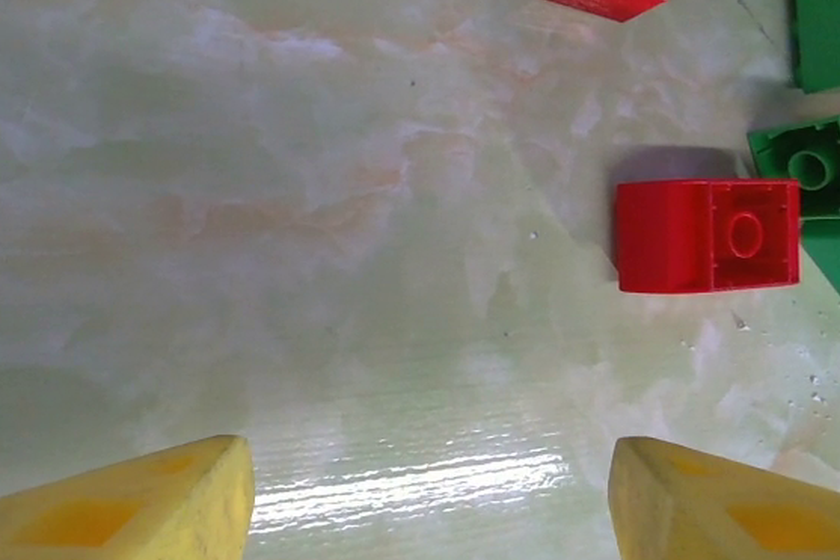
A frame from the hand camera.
Give the depth of the red lego relative to the camera.
0.162 m
How far does the red lego extend at its longest?
0.056 m
I'd like to know the width of the red lego.
0.031 m
